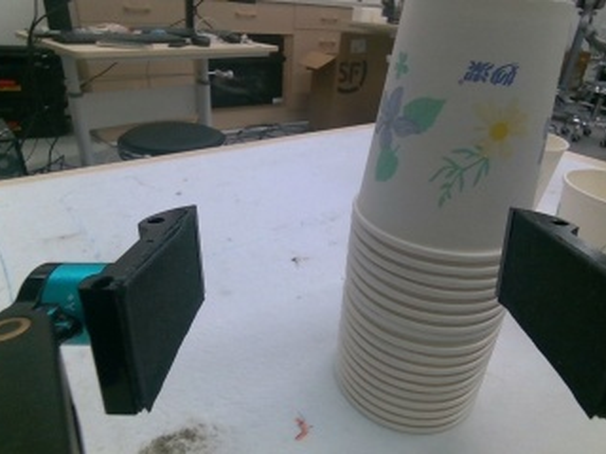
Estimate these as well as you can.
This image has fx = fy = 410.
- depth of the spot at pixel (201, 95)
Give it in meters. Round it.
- 1.96 meters
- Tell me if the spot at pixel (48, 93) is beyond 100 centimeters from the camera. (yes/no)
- yes
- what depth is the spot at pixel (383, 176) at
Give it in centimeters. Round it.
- 15 centimeters
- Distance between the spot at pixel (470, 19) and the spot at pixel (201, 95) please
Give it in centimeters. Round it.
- 200 centimeters
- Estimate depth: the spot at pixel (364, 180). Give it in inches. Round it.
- 6 inches
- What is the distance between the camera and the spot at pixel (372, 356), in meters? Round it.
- 0.18 meters
